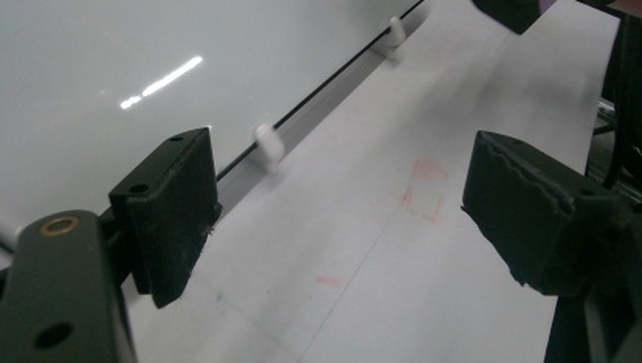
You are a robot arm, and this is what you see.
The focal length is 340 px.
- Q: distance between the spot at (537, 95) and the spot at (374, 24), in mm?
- Straight line: 178 millimeters.
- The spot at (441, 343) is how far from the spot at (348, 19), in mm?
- I'd say 219 millimeters.
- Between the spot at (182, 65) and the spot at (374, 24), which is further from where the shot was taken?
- The spot at (374, 24) is the farther one.
